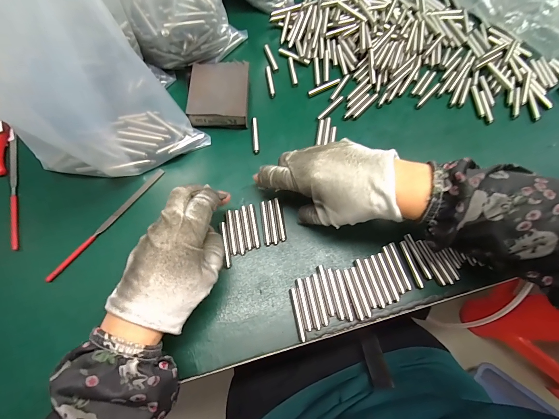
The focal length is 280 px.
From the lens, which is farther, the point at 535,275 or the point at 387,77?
the point at 387,77

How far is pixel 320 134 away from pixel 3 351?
1.271 ft

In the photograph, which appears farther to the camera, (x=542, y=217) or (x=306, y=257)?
(x=306, y=257)

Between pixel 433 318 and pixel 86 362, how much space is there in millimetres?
1176

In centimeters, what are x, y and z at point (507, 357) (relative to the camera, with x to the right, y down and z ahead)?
(74.9, 48.7, 92.9)

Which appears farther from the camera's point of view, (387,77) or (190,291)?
(387,77)

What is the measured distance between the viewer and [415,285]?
280mm

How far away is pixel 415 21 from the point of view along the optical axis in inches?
16.16

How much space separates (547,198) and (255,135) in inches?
10.77

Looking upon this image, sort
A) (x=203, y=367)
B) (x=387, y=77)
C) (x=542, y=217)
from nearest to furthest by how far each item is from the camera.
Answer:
(x=542, y=217), (x=203, y=367), (x=387, y=77)

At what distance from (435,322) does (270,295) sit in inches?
40.76

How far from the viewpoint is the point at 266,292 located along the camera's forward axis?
28.1 centimetres

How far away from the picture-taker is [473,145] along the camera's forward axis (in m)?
0.354

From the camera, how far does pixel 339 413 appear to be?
1.083 feet

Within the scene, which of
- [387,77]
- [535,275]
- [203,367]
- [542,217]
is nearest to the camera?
[542,217]

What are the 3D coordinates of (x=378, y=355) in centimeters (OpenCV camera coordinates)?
(13.0, 19.0, 36.8)

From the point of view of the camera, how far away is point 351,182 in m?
0.233

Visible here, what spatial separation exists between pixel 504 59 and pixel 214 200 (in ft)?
1.466

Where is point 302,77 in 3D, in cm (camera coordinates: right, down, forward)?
(3.1, -18.2, 38.9)

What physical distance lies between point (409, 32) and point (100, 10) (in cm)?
38.4

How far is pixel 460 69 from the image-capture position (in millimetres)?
387

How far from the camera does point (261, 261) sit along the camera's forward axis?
0.292 metres

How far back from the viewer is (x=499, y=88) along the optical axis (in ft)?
1.231
